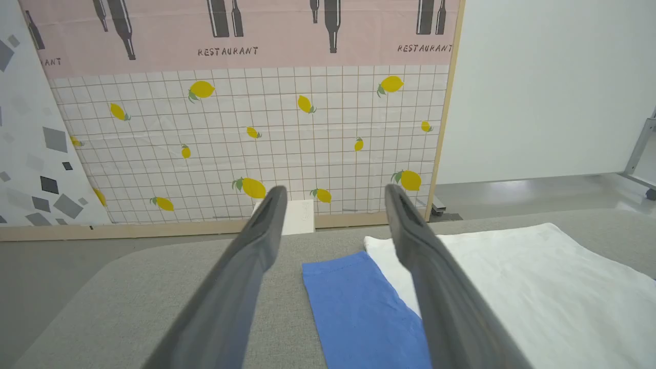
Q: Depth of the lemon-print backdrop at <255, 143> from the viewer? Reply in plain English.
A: Around 85.5 centimetres.
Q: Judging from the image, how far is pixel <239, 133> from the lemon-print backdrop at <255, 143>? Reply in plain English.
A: Estimated: 6.3 centimetres.
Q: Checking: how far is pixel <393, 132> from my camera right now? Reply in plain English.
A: 87.1 centimetres.
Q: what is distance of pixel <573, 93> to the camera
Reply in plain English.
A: Roughly 101.9 centimetres from the viewpoint.
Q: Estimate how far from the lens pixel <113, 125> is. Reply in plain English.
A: Roughly 79.2 centimetres from the viewpoint.
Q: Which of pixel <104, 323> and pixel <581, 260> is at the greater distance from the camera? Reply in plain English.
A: My answer is pixel <581, 260>.
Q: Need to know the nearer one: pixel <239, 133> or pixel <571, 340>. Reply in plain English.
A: That would be pixel <571, 340>.
